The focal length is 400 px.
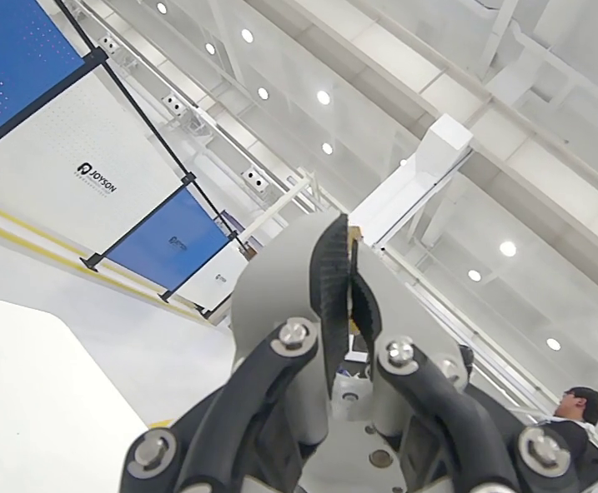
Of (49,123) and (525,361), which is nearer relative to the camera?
(49,123)

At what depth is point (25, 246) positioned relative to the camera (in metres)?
2.731

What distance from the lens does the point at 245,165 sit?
739.6 cm

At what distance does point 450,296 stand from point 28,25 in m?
6.472

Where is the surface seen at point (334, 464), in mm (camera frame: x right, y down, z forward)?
(17, 109, 195)

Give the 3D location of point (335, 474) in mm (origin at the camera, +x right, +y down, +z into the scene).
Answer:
(18, 114, 196)

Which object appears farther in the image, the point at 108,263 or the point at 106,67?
the point at 108,263

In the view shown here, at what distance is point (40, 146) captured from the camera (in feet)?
8.379

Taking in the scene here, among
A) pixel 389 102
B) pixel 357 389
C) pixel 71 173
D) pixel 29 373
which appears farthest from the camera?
pixel 389 102

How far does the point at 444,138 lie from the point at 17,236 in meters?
3.670

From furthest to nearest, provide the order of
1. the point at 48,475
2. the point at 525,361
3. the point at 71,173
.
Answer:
the point at 525,361, the point at 71,173, the point at 48,475

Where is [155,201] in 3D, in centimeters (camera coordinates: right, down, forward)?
(-122.7, -38.4, 365.0)

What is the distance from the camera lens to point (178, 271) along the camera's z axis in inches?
184.91

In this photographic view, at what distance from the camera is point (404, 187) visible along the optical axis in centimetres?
436.5

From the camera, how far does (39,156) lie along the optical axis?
2583mm

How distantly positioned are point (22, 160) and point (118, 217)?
39.27 inches

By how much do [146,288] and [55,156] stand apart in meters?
2.033

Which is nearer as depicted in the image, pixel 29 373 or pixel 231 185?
pixel 29 373

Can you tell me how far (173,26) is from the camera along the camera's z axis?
7844 mm

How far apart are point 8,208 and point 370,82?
4.197 metres

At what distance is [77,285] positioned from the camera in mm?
2977

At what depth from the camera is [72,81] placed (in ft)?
7.882

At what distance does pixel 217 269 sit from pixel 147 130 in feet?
8.035
